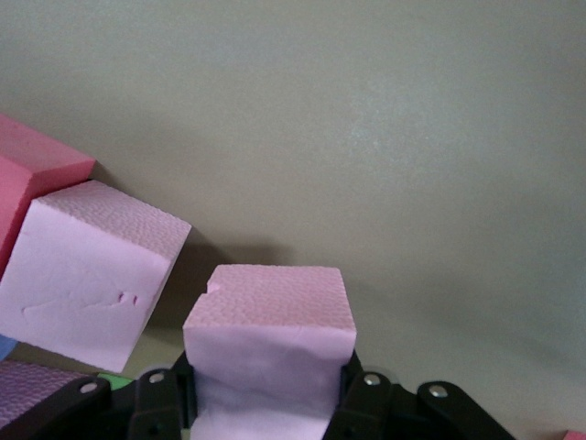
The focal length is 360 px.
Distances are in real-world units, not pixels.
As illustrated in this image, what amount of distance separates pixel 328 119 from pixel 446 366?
0.639 feet

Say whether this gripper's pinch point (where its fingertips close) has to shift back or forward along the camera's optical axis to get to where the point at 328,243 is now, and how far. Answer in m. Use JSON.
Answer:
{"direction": "forward", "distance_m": 0.059}

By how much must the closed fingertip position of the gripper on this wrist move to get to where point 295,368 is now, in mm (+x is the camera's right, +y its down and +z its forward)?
(10, -12, -43)

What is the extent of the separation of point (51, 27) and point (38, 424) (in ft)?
0.599

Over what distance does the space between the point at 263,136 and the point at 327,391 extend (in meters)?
0.138

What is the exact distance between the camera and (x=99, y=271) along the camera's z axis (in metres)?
0.150

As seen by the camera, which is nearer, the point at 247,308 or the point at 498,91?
the point at 247,308

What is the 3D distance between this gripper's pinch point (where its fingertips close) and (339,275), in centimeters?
4.9

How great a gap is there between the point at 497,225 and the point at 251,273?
0.171m

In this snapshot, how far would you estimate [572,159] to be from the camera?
230mm

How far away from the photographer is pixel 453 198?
0.741ft

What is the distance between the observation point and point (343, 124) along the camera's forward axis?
207mm

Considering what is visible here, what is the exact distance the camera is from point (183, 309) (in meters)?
0.221

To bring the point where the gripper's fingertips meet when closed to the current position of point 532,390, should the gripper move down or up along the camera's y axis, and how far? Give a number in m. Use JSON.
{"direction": "down", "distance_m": 0.067}

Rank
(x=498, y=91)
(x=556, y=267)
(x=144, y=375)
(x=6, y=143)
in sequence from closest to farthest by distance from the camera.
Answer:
(x=144, y=375)
(x=6, y=143)
(x=498, y=91)
(x=556, y=267)

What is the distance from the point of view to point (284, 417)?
127 millimetres

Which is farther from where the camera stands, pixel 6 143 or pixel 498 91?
pixel 498 91

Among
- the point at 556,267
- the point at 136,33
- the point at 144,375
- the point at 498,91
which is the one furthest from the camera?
the point at 556,267

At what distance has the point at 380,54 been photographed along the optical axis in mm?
200

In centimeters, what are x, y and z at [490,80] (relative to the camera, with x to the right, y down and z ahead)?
(11.6, -8.6, 21.1)

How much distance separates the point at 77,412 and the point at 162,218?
111 mm

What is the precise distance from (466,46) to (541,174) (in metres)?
0.097

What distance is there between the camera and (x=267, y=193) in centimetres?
21.1

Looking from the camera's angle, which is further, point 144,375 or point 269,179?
point 269,179

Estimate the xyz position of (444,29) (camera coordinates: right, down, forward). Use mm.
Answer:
(85, -111, 201)

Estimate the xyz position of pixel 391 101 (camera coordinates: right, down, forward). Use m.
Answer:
(0.056, -0.072, 0.207)

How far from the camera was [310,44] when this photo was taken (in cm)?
19.4
